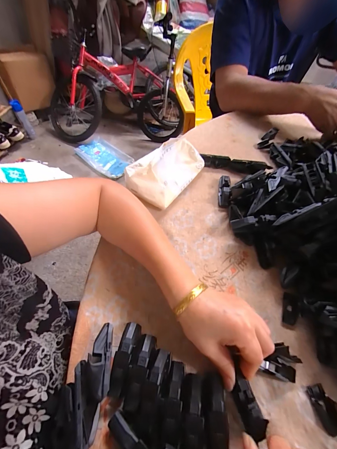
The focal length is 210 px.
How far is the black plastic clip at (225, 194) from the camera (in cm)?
40.2
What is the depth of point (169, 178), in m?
0.370
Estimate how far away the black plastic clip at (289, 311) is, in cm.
28.6
